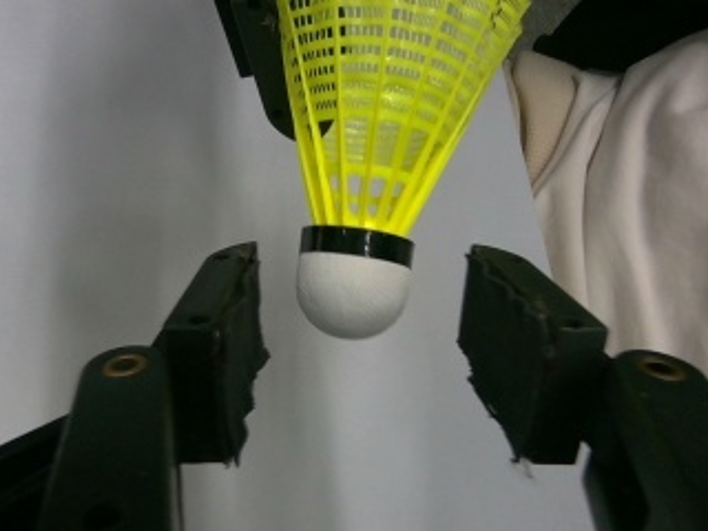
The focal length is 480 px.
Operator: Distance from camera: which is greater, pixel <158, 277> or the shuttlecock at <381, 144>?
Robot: It's pixel <158, 277>.
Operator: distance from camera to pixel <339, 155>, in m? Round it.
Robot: It's roughly 0.11 meters from the lens.
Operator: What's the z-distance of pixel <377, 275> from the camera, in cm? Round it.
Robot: That's 10 centimeters.
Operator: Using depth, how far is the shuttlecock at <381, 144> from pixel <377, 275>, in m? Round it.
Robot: They're about 0.03 meters apart.
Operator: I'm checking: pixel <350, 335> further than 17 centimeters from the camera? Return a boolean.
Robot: false
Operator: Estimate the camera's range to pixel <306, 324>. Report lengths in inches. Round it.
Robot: Pixel <306, 324> sits about 8 inches away.
